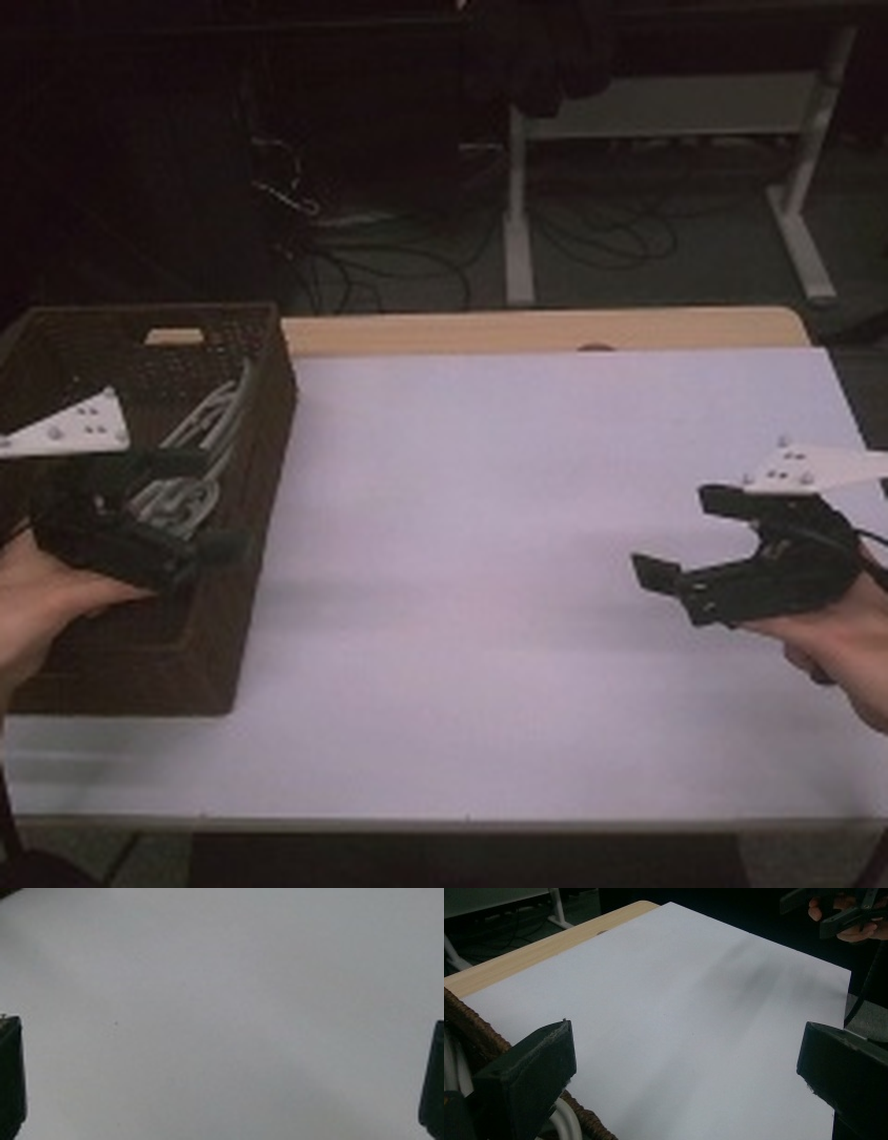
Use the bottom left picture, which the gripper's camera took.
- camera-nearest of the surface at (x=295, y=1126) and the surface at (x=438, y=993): surface at (x=295, y=1126)
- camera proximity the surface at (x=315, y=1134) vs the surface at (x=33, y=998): surface at (x=315, y=1134)
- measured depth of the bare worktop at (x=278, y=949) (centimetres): 34.2
